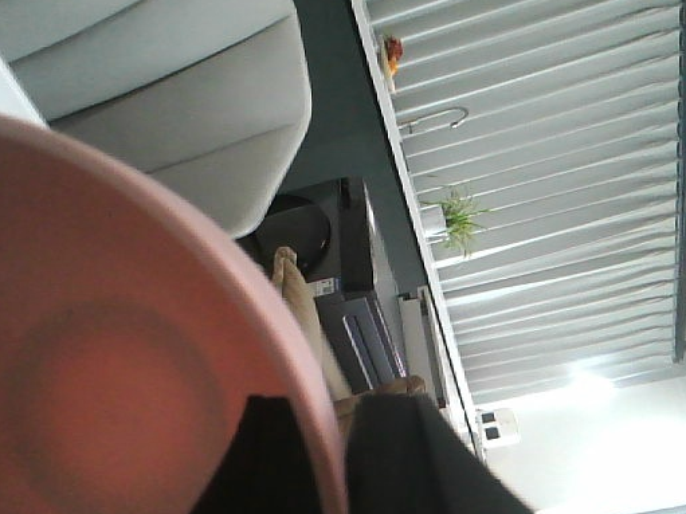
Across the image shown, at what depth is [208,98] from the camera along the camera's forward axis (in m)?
1.024

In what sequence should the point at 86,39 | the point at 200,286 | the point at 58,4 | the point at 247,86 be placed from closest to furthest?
the point at 200,286 → the point at 58,4 → the point at 86,39 → the point at 247,86

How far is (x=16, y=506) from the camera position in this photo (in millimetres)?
153

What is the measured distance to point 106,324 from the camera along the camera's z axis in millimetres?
150

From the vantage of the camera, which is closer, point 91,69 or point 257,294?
point 257,294

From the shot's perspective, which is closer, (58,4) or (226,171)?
(58,4)

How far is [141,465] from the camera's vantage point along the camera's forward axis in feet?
0.507

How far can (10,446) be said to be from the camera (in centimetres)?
15.4

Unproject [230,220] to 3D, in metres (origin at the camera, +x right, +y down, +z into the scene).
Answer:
(-0.183, -0.059, 1.066)

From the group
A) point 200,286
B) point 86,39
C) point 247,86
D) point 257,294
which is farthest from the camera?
point 247,86

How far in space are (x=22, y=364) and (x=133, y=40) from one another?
850mm

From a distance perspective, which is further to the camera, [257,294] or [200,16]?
[200,16]

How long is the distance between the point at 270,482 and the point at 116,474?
0.273 feet

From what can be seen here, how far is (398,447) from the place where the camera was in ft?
0.315

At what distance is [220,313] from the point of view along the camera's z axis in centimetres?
13.8

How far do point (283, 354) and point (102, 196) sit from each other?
0.054m

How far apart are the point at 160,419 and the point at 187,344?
0.066 feet

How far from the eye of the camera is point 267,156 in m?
1.071

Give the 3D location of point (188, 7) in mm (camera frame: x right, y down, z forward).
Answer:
(-211, -340, 906)

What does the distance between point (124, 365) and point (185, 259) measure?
0.038 metres

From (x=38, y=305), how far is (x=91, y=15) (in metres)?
0.799

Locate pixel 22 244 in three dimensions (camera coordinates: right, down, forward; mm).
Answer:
(-67, -3, 138)

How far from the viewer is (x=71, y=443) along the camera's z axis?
155 millimetres
